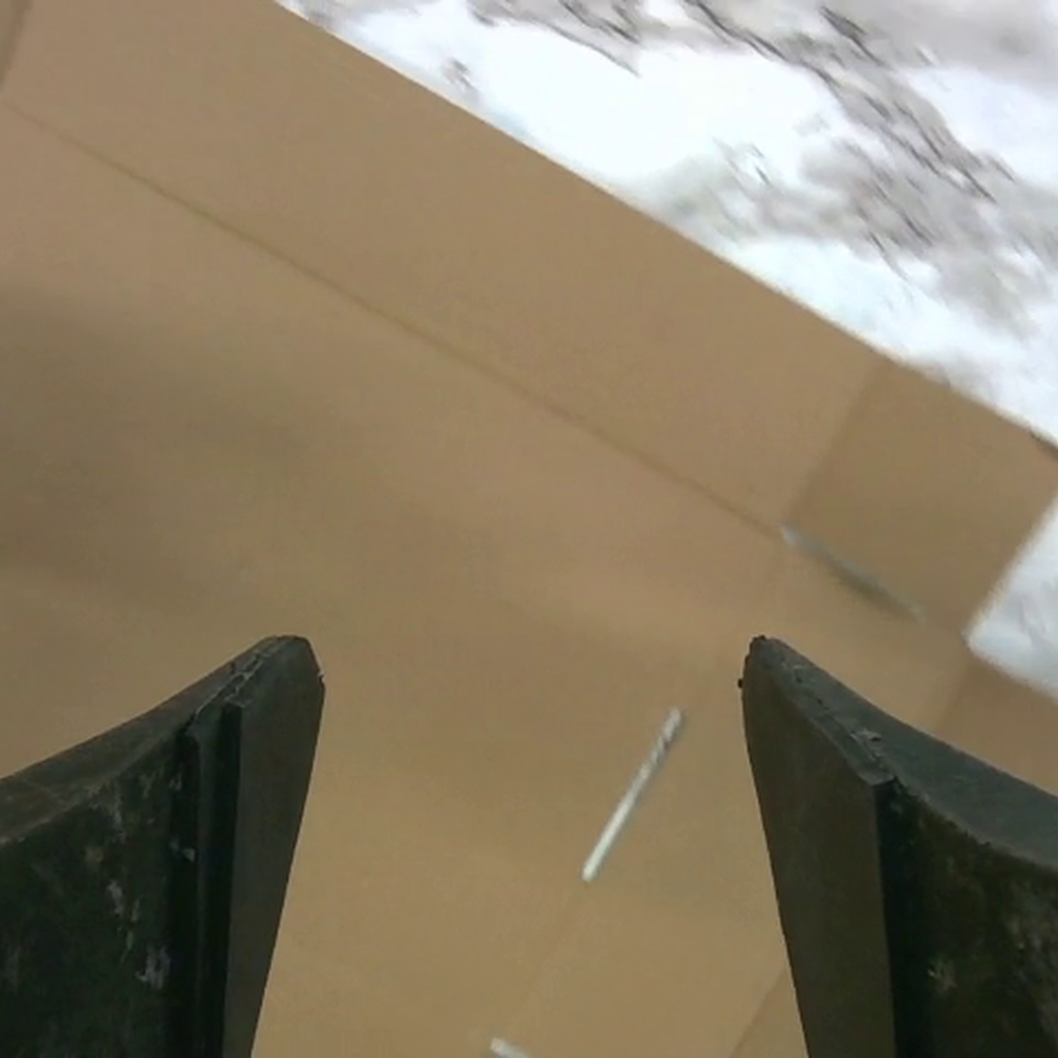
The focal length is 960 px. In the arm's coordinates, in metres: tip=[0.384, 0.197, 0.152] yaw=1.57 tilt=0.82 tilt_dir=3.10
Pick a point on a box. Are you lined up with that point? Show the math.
Box: at (311, 384)
Spot straight below the gripper: (530, 572)
Error right in the picture ≈ -0.062 m
Error up in the picture ≈ 0.056 m
Picture right, in the arm's axes = (cos(yaw), sin(yaw)) = (cos(1.57), sin(1.57)) = (0.001, 1.000)
Picture up, in the arm's axes = (-sin(yaw), cos(yaw)) = (-1.000, 0.001)
Move = error right * picture right + error up * picture up = -0.062 * (0.001, 1.000) + 0.056 * (-1.000, 0.001) = (-0.056, -0.062) m
Goal = tip + move = (0.384, 0.197) + (-0.056, -0.062) = (0.328, 0.135) m
Length of the move = sqrt((-0.056)^2 + (-0.062)^2) = 0.084 m
Lined up (within 0.02 m)? 0.084 >= 0.02, so no
